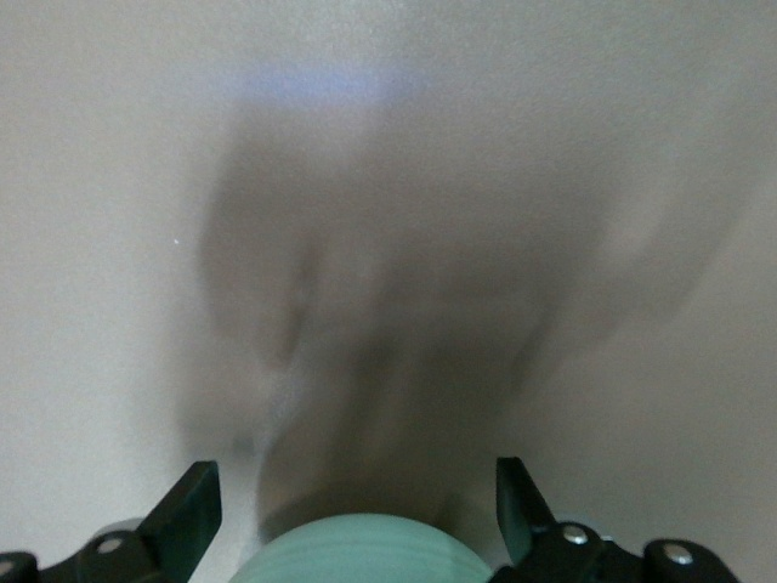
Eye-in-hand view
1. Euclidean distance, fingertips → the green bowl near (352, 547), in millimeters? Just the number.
26
